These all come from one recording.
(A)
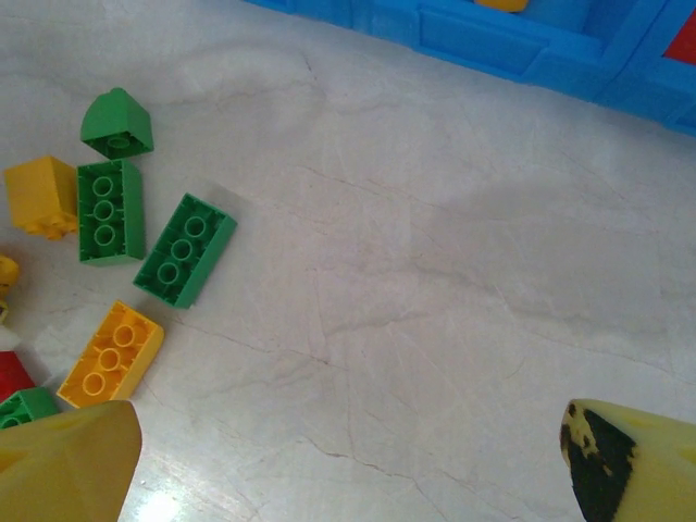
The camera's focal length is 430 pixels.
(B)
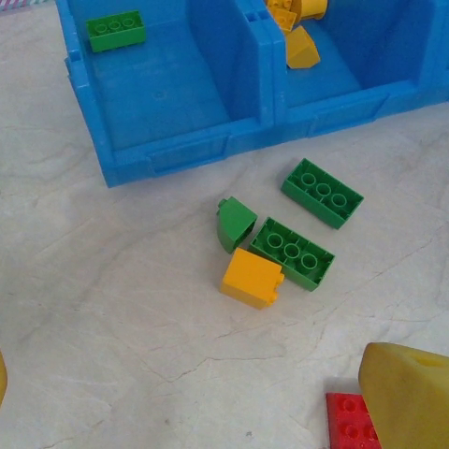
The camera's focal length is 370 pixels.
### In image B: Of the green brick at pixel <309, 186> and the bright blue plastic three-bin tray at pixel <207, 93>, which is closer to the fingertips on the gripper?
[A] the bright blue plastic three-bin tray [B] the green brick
[B]

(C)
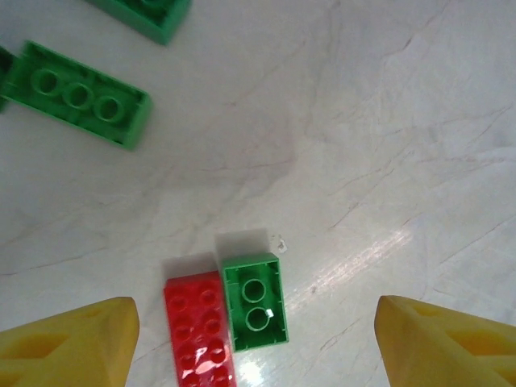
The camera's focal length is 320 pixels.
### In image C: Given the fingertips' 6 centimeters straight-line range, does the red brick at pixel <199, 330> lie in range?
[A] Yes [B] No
[B]

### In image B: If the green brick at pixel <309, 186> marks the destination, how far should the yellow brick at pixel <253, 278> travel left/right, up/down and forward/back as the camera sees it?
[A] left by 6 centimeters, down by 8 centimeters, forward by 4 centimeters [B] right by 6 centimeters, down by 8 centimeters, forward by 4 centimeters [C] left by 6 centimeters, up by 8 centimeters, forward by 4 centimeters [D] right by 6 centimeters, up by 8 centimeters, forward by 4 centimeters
[D]

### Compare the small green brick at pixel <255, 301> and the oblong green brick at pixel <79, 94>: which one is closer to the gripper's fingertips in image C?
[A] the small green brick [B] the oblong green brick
[A]

